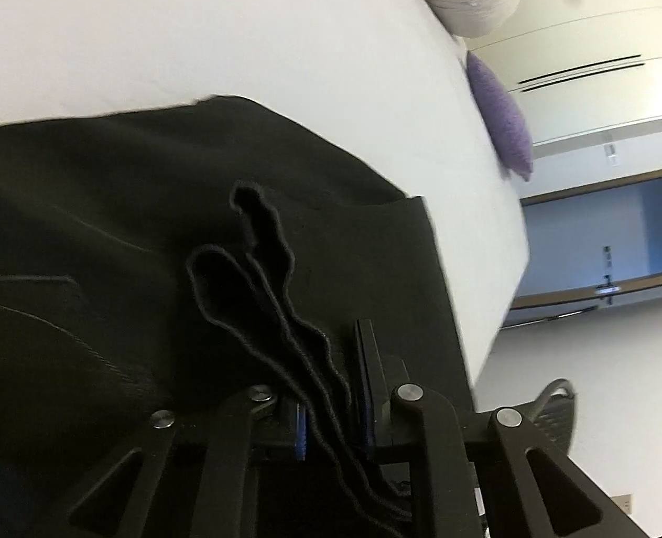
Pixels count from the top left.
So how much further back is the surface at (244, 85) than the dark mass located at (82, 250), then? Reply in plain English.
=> Along the viewing axis, the surface at (244, 85) lies beyond the dark mass located at (82, 250) by 10.4 centimetres.
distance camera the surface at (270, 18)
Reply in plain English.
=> The depth of the surface at (270, 18) is 22.8 centimetres.
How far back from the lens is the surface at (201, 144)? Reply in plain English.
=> From the viewpoint of this photo, the surface at (201, 144) is 14.2 centimetres away.
